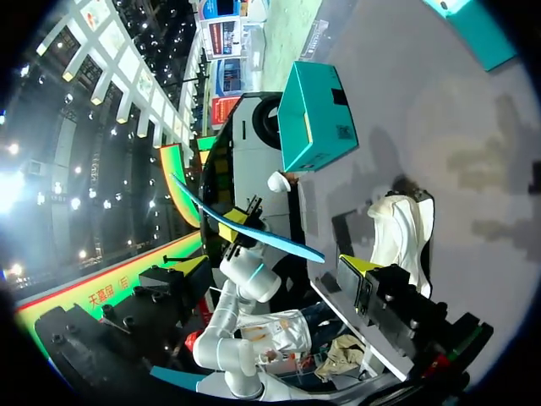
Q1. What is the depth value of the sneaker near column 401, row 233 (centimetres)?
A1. Around 21.8 cm

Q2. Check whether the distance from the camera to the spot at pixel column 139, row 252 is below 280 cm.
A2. No

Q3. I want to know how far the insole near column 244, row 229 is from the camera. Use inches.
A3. Around 8.6 in

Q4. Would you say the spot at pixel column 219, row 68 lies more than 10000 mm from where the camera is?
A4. No

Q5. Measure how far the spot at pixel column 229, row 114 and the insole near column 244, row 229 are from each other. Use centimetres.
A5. Around 303.2 cm

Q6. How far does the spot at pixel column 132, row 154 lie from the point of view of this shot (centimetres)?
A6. Around 488.4 cm

